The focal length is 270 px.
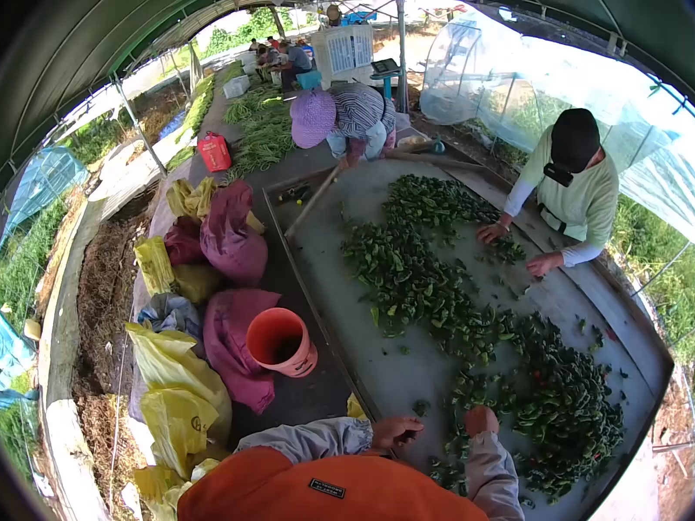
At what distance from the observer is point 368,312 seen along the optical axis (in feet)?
2.776

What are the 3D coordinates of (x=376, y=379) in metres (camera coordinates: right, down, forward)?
(0.080, 0.344, 0.714)

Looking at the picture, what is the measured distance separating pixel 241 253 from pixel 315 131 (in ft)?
2.857

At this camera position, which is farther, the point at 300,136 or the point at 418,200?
the point at 300,136

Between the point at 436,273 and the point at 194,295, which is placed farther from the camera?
the point at 194,295

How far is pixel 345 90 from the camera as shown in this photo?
126.1 cm

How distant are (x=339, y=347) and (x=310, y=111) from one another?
3.596 feet

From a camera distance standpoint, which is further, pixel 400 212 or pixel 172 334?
pixel 400 212

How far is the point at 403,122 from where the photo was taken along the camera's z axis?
3.021 meters

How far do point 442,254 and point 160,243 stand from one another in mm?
1711

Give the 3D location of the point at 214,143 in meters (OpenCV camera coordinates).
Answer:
(-1.496, -1.280, 2.495)

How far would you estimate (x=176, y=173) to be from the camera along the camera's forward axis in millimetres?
3020

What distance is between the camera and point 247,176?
2539mm

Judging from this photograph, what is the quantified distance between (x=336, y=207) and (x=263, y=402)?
44.16 inches

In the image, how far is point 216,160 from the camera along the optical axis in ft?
8.628

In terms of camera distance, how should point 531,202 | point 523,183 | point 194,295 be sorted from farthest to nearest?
point 194,295 → point 531,202 → point 523,183

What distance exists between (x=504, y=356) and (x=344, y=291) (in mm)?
580

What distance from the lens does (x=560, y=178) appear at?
620mm

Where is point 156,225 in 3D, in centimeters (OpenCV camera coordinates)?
(-230.2, -41.6, 258.5)

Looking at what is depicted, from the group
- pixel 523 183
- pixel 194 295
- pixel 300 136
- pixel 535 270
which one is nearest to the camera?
pixel 535 270

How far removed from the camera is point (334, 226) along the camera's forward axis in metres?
1.135

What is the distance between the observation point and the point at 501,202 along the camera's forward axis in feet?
3.886

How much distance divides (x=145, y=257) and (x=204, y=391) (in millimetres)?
1111
